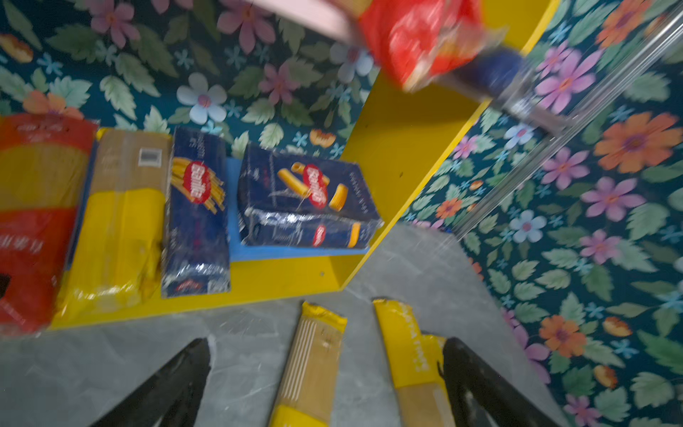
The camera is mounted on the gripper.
Would a small move of the gripper to the camera's left take it farther from the red-ended pack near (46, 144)?
Options: no | yes
no
Because of the red-ended pack, which side of the frame is the risky lane, left or right?
Options: right | left
left
